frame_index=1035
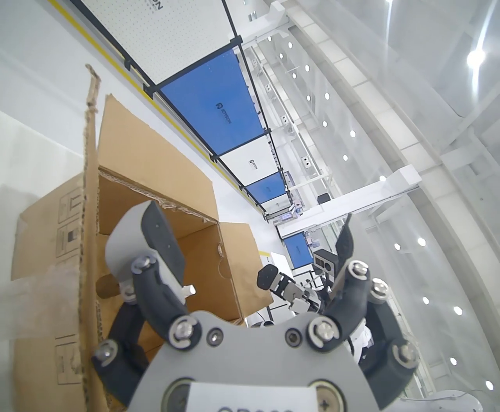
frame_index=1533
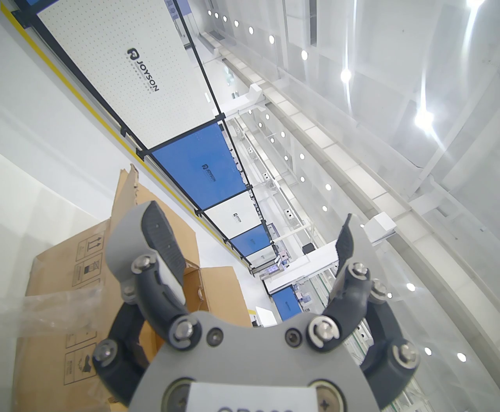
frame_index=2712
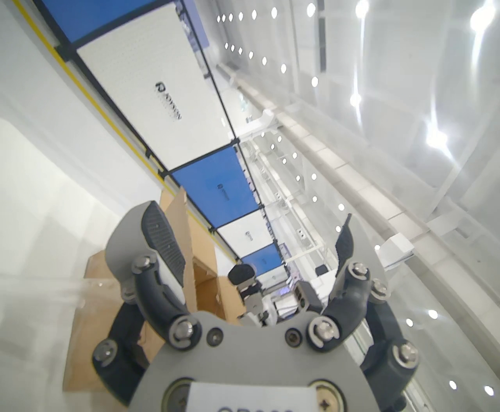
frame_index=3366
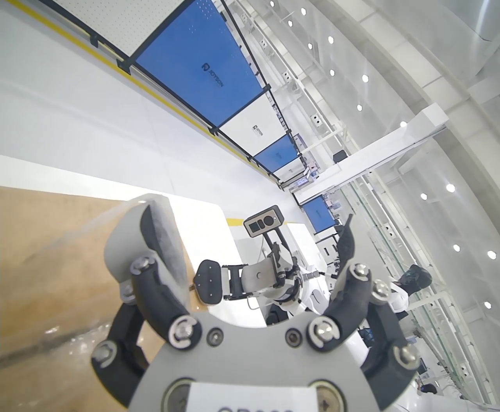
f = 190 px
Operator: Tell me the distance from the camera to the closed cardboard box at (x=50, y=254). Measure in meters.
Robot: 0.12 metres.
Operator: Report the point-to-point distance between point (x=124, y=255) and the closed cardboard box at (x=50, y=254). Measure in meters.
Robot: 0.10 metres.
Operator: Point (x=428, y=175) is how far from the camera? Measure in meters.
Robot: 4.70 metres.
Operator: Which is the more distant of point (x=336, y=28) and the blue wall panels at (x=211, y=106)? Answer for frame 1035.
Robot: Point (x=336, y=28).
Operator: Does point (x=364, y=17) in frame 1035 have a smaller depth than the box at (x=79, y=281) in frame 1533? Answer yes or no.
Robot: No.
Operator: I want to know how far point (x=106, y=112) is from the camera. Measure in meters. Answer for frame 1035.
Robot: 0.23 metres.
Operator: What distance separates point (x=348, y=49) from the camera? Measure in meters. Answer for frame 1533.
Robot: 4.03 metres.
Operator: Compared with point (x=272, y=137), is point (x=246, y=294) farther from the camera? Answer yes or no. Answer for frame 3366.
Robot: No.
